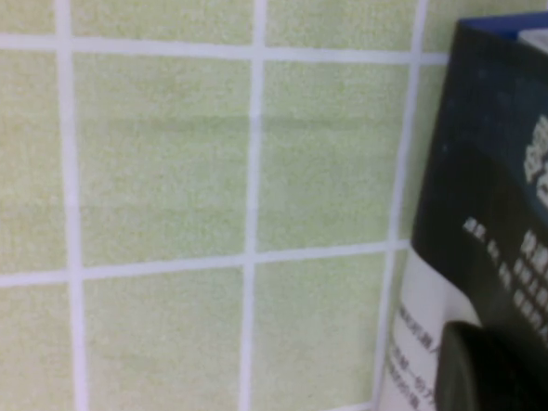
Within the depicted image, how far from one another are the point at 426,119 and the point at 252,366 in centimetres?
8.8

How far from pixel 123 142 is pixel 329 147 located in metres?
0.055

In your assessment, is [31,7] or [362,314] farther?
[362,314]

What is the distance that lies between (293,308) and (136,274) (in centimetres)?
4.9

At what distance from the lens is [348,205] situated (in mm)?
164

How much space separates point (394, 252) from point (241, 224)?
0.050 metres

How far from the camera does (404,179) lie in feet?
0.548

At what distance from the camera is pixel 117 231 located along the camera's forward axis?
0.453 feet

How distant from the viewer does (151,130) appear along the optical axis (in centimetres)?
13.4

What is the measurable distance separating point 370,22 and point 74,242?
0.093 meters

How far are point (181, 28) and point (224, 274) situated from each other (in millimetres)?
66

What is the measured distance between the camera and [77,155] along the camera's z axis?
5.12 inches

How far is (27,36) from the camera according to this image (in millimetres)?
121

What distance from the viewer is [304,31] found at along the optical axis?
14.1 centimetres

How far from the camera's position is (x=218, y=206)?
0.146 metres

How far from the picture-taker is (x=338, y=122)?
15.2 centimetres

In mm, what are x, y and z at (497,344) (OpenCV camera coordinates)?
(42, 26, 108)

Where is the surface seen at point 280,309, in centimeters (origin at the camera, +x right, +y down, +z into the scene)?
(0.2, 3.1, 16.5)

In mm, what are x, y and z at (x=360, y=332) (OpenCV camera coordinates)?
(27, 40, 176)
